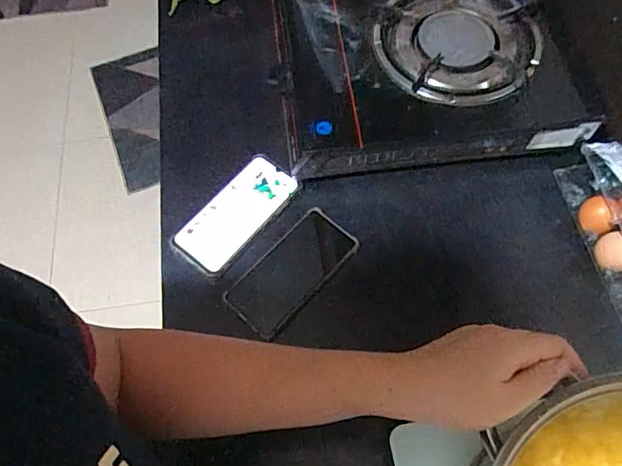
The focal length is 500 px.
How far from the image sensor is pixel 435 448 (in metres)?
0.460

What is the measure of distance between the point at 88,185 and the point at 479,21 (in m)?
1.417

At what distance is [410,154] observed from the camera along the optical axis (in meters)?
0.598

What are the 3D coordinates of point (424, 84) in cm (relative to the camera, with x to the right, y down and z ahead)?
(13.3, -17.5, 59.1)

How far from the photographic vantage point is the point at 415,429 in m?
0.463

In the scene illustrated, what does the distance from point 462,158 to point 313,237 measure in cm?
21.1

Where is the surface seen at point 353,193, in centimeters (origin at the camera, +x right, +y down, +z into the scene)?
(5.5, -5.1, 64.6)

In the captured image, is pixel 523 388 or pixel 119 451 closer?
pixel 119 451

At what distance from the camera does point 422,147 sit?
0.590 meters

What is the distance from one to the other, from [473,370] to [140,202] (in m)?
1.448

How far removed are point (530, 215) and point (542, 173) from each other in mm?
57

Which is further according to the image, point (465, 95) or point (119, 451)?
point (465, 95)

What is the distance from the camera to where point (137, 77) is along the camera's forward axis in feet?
5.716

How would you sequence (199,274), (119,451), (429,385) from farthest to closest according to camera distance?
(199,274)
(429,385)
(119,451)

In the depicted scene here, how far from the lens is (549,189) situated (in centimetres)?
61.8

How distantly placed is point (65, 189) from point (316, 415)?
5.247 ft

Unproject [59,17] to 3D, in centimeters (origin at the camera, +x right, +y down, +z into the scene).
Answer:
(-102.3, -87.5, 204.0)

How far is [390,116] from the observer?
1.925 feet

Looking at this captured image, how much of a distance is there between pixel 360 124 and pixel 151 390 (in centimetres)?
36.5

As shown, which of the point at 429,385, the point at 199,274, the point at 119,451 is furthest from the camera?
the point at 199,274

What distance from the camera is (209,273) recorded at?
591mm

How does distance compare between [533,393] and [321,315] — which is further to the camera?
[321,315]

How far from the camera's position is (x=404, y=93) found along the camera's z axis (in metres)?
0.592
